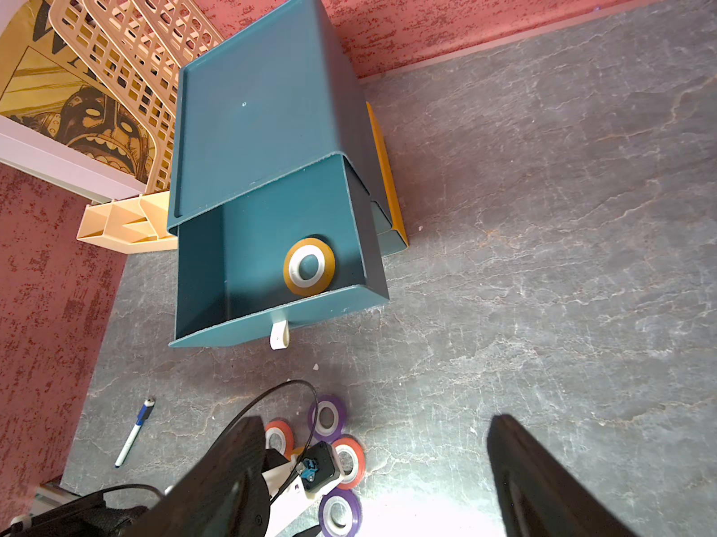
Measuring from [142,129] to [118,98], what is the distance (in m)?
0.057

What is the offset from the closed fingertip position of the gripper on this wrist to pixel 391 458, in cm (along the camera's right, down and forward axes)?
(3.7, 16.8, 27.7)

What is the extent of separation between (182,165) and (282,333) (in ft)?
0.643

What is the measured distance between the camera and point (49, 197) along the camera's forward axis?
2.066ft

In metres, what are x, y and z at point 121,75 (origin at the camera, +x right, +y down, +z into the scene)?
(-0.416, -0.317, 0.543)

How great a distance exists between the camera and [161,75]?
1.714 feet

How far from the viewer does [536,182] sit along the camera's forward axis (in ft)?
1.270

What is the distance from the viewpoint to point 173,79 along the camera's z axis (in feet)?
1.772

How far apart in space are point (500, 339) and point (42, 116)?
28.56 inches

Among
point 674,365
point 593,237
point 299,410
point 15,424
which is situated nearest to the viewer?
point 674,365

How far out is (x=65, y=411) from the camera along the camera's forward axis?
64.3 cm

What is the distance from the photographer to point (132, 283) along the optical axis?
65.9cm

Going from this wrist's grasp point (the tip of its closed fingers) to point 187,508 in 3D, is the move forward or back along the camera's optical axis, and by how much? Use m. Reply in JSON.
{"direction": "back", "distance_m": 0.032}

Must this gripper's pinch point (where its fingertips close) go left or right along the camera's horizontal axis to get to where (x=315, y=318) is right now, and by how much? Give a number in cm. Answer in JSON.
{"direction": "left", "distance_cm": 4.2}

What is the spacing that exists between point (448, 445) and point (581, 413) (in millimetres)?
146

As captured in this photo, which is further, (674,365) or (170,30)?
(170,30)

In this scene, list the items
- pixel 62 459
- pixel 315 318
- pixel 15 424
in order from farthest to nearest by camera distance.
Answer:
pixel 62 459 → pixel 15 424 → pixel 315 318

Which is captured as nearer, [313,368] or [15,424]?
[313,368]

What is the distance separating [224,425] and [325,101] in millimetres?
456

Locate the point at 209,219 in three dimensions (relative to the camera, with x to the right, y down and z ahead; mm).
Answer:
(-163, -50, 338)

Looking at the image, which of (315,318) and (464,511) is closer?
(315,318)

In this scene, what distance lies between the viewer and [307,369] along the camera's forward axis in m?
0.448

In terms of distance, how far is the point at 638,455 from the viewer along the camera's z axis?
285 mm

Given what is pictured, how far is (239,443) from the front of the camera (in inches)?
3.32

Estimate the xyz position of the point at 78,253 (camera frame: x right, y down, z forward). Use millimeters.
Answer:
(-596, -30, 669)

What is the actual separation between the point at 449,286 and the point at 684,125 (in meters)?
0.324

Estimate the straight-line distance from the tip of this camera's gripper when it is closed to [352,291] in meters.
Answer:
0.121
